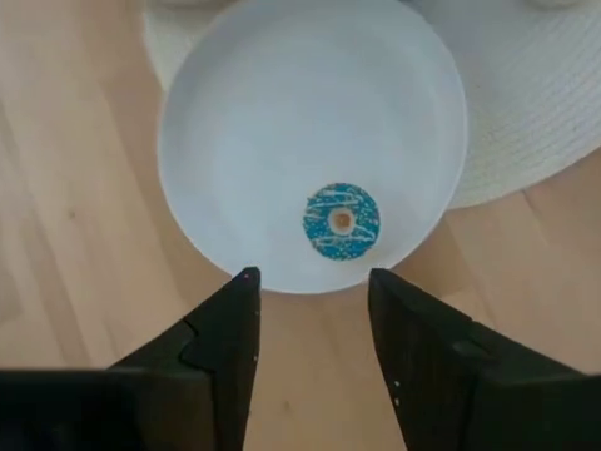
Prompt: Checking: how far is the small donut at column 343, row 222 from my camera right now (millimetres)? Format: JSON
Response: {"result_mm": 245}

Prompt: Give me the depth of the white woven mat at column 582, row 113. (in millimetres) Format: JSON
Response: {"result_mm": 240}

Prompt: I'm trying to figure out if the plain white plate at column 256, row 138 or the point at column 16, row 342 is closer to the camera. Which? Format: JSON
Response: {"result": "plain white plate at column 256, row 138"}

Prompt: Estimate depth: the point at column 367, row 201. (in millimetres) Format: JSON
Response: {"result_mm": 242}

